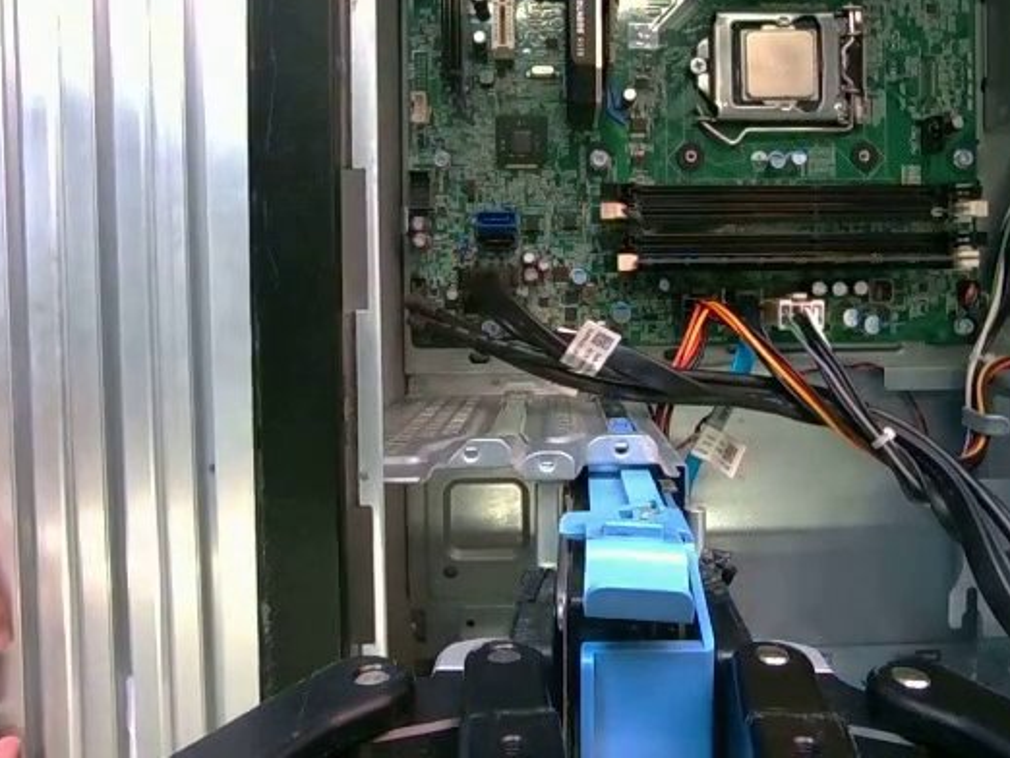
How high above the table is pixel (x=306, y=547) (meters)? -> 0.174 m
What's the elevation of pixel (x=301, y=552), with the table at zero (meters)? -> 0.174 m
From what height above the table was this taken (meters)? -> 0.339 m
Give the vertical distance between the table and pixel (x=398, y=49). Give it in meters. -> 0.020 m
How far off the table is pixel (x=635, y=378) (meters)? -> 0.081 m
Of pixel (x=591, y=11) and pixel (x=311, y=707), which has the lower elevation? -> pixel (x=591, y=11)
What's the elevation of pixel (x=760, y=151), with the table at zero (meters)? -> 0.015 m
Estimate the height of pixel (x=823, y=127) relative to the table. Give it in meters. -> 0.017 m
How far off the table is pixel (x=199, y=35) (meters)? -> 0.000 m
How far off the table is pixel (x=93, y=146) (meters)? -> 0.000 m
